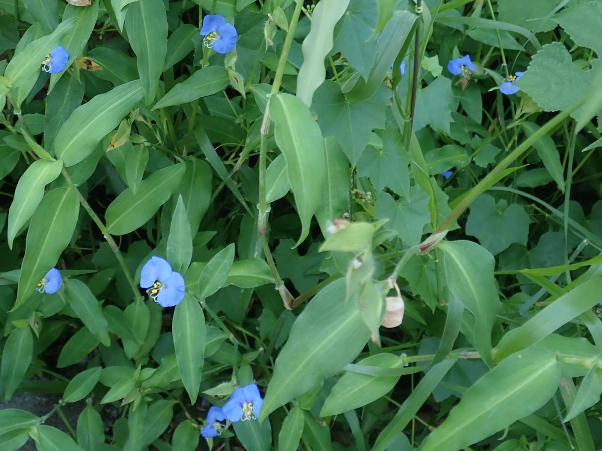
sensor-to-blue flower near (162, 282) distance (cm): 49.7
farther target (the lance-shaped leaf near (299, 155), the point at (43, 252)): point at (43, 252)
the point at (11, 28)/the green leaf near (324, 25) closer to camera: green leaf near (324, 25)
distance from camera to the point at (487, 227) (cm): 66.1
the point at (546, 249) depth (from camera) (cm): 66.7
